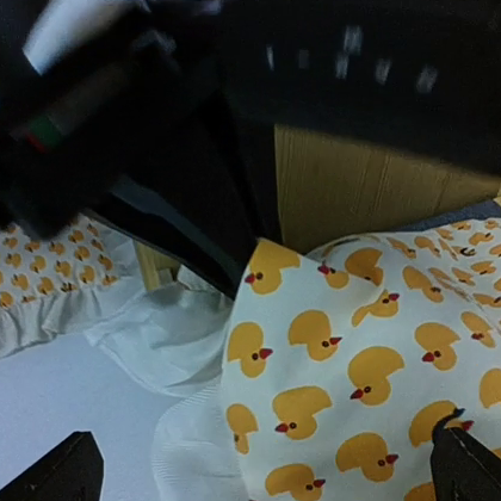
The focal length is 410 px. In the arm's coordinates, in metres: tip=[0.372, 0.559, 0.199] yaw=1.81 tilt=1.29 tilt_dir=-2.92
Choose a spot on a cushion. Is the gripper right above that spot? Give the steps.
Cushion: at (25, 278)
Going straight down, the gripper lands at: (264, 477)
Gap right in the picture ≈ -0.214 m
Gap up in the picture ≈ 0.196 m
Picture right, in the arm's axes = (cos(yaw), sin(yaw)) = (cos(1.81), sin(1.81)) = (-0.237, 0.972)
Picture up, in the arm's axes = (-sin(yaw), cos(yaw)) = (-0.972, -0.237)
Move = gap right * picture right + gap up * picture up = -0.214 * (-0.237, 0.972) + 0.196 * (-0.972, -0.237) = (-0.140, -0.254) m
Goal = tip + move = (0.372, 0.559) + (-0.140, -0.254) = (0.232, 0.305) m
Distance to move = sqrt((-0.140)^2 + (-0.254)^2) = 0.290 m
Lined up (within 0.02 m)? 0.290 >= 0.02, so no
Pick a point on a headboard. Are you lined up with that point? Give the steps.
Headboard: at (373, 184)
Going straight down, the gripper lands at: (264, 477)
Gap right in the picture ≈ 0.088 m
Gap up in the picture ≈ 0.232 m
Picture right, in the arm's axes = (cos(yaw), sin(yaw)) = (cos(1.81), sin(1.81)) = (-0.237, 0.972)
Picture up, in the arm's axes = (-sin(yaw), cos(yaw)) = (-0.972, -0.237)
Move = gap right * picture right + gap up * picture up = 0.088 * (-0.237, 0.972) + 0.232 * (-0.972, -0.237) = (-0.246, 0.031) m
Goal = tip + move = (0.372, 0.559) + (-0.246, 0.031) = (0.126, 0.590) m
Distance to move = sqrt((-0.246)^2 + 0.031^2) = 0.248 m
Lined up (within 0.02 m)? 0.248 >= 0.02, so no
